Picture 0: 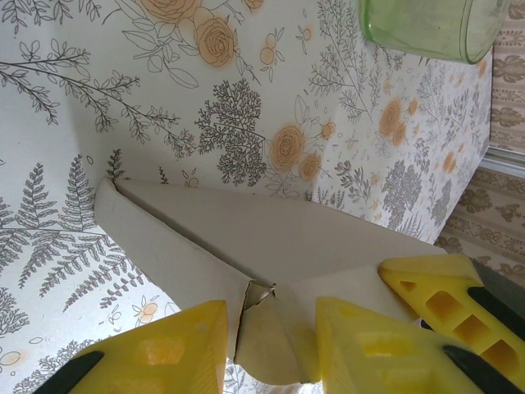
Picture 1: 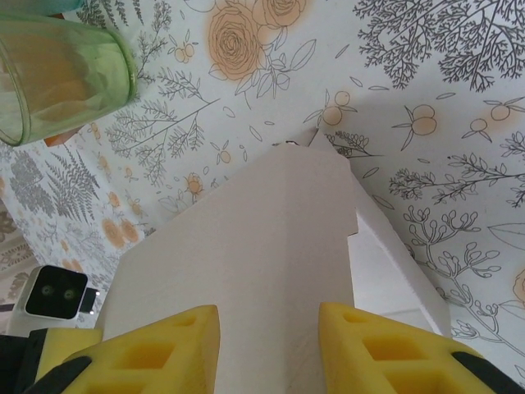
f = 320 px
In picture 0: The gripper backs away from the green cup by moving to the left.
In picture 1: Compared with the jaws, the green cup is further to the left in the image.
